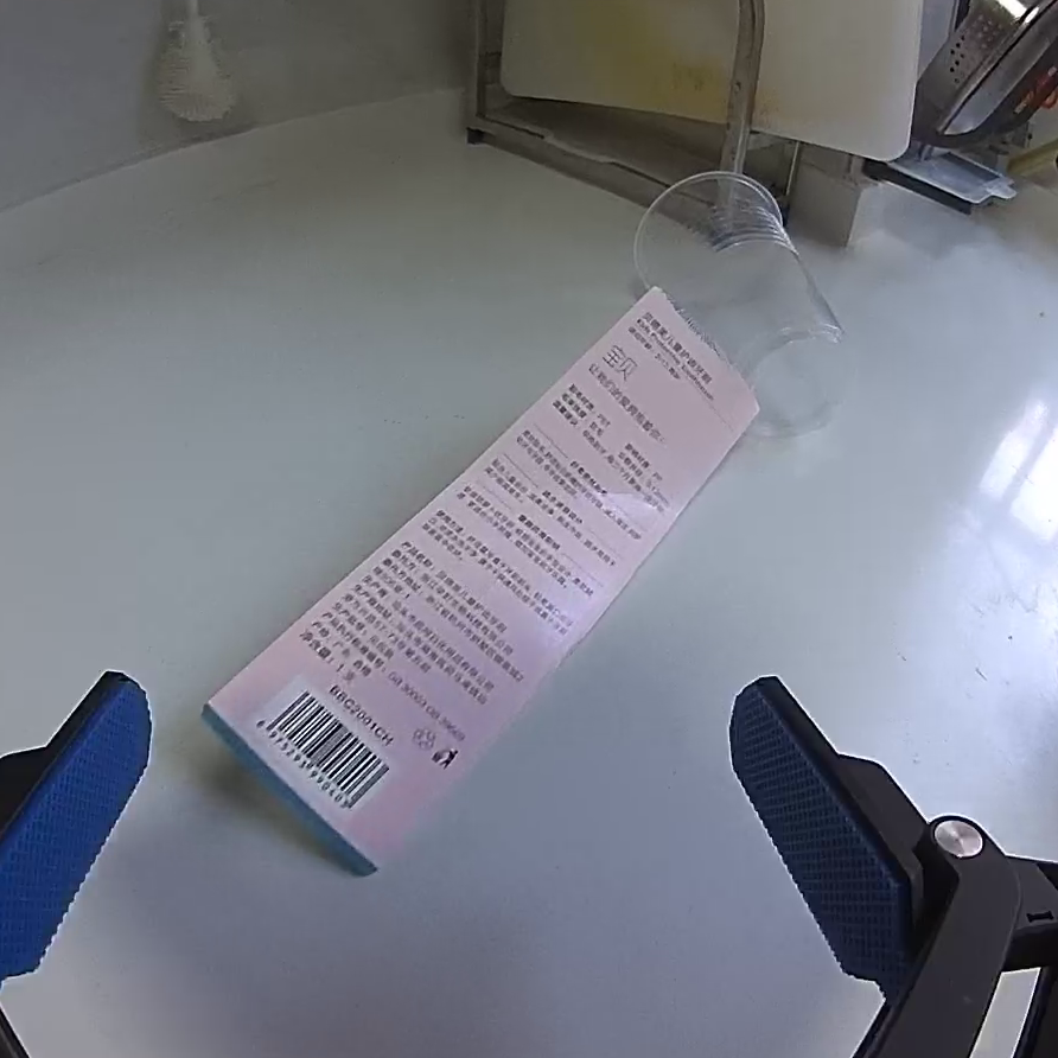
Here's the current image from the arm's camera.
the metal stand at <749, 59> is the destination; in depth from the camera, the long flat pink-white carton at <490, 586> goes farther
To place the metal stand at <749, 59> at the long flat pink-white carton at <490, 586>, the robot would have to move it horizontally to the left in the image.
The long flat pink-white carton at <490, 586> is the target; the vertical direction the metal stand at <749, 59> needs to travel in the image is down.
